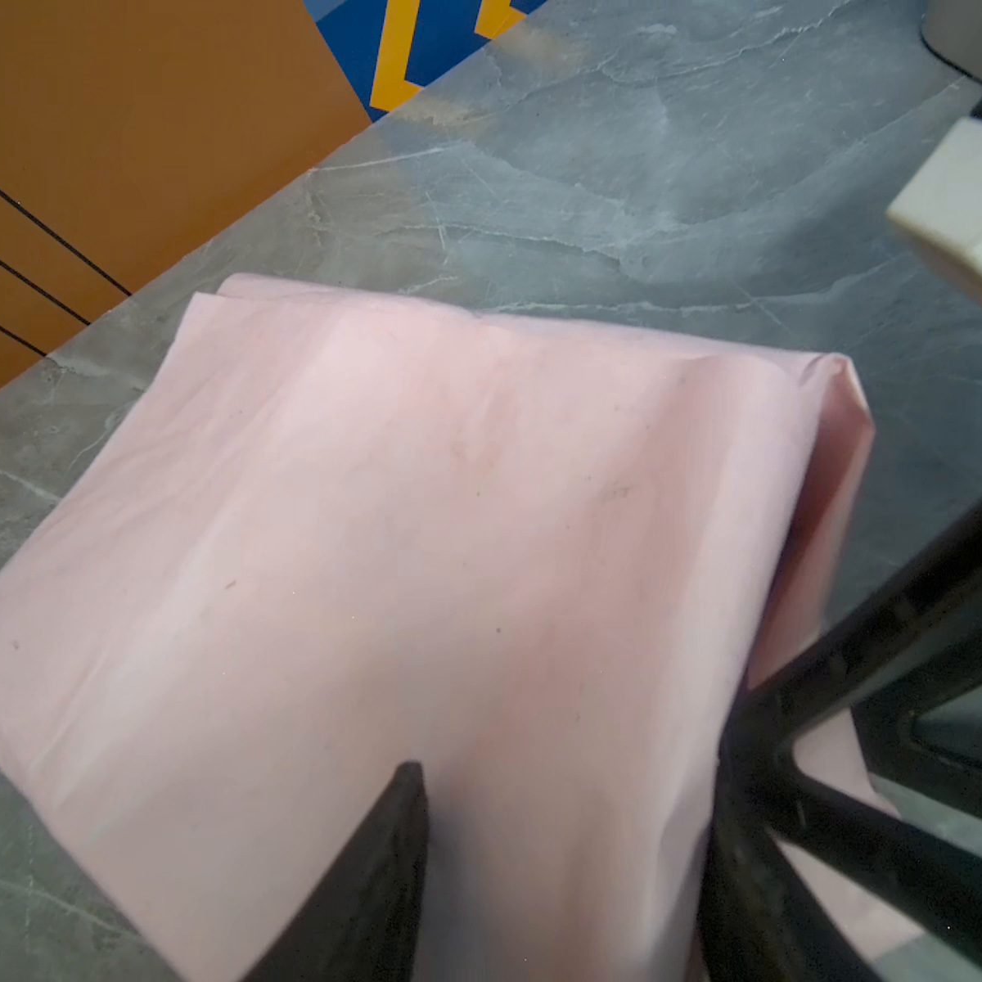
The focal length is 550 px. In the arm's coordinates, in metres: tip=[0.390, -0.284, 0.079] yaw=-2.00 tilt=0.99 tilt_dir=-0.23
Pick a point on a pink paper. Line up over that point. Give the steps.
Pink paper: pixel (430, 533)
Going straight down, the gripper lands at: (557, 801)
Offset right in the image ≈ -0.026 m
Offset up in the image ≈ 0.047 m
Image right, in the arm's axes = (cos(yaw), sin(yaw)) = (cos(-2.00), sin(-2.00)) = (-0.416, -0.909)
Image up, in the arm's axes = (-sin(yaw), cos(yaw)) = (0.909, -0.416)
Move = offset right × image right + offset up × image up = -0.026 × (-0.416, -0.909) + 0.047 × (0.909, -0.416) = (0.054, 0.004) m
Goal = tip + move = (0.390, -0.284) + (0.054, 0.004) = (0.444, -0.280) m
Length of the move = √(0.054² + 0.004²) = 0.054 m
Lined up to begin with (within 0.02 m)? 0.054 ≥ 0.02, so no
